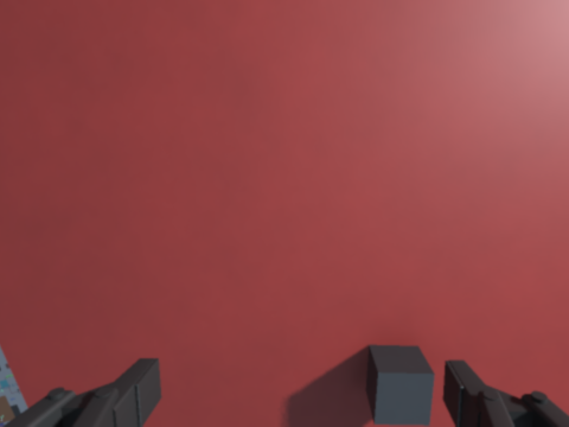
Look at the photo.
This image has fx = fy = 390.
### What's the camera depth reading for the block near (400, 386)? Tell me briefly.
Around 0.27 m.

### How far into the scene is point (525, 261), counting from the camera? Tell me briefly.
About 0.29 m.

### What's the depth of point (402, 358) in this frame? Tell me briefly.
0.28 m or so.

